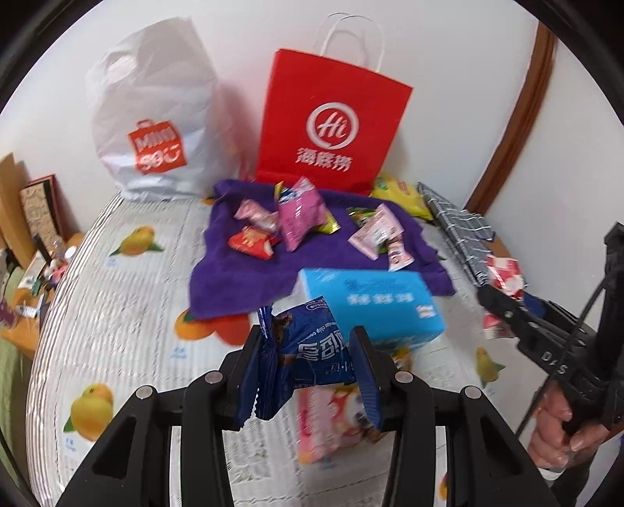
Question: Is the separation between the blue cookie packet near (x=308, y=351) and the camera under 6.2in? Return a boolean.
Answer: true

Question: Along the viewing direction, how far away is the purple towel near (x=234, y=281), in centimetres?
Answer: 23.8

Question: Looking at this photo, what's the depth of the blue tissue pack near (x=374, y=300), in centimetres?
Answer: 22.9

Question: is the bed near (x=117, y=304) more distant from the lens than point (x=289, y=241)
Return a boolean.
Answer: false

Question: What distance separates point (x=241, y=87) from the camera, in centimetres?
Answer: 34.5

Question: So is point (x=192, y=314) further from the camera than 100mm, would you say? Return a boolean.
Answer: true

